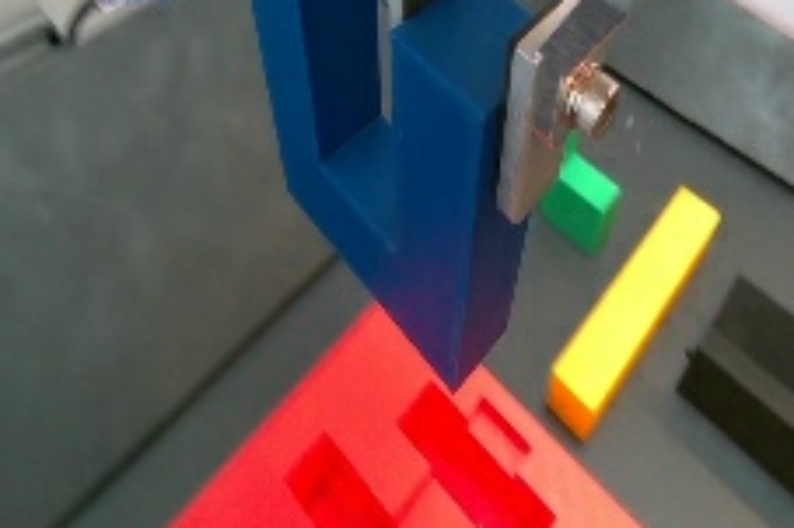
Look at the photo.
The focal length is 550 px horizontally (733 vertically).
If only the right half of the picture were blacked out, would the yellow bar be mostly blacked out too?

Yes.

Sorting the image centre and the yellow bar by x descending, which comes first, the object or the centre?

The object.

